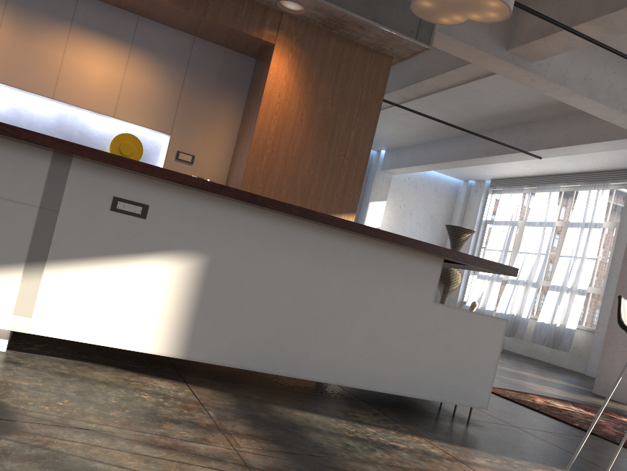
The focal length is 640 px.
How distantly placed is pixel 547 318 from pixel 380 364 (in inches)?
409

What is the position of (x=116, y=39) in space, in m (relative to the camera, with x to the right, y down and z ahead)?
(-1.65, -1.64, 5.46)

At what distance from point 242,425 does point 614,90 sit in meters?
6.73

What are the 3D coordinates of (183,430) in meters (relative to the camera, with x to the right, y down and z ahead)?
(-0.47, 0.70, 2.28)

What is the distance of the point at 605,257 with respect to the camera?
12.4 meters

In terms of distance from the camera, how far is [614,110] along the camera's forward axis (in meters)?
7.56

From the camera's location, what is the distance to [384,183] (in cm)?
1583

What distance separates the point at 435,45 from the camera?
275 inches

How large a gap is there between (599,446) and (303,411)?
2212 mm

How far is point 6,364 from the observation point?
2.63 meters

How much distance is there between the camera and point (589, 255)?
1244cm

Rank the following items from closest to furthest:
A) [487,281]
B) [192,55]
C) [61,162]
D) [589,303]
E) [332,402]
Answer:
[61,162]
[332,402]
[192,55]
[589,303]
[487,281]

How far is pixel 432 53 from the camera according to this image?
846 centimetres

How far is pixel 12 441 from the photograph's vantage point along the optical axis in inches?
70.8

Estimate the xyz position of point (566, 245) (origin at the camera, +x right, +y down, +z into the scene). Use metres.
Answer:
(5.21, 0.20, 13.08)

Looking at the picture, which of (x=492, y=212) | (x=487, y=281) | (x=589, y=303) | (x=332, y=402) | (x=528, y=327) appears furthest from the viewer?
(x=492, y=212)

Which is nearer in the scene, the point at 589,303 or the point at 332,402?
the point at 332,402

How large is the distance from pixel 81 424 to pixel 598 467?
8.91 feet

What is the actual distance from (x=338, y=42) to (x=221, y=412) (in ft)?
12.6

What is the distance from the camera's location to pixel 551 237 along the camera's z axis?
1359cm

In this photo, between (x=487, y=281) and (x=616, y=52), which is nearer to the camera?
(x=616, y=52)

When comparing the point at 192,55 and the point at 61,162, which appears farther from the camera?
the point at 192,55

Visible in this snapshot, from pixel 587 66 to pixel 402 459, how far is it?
6.20 metres
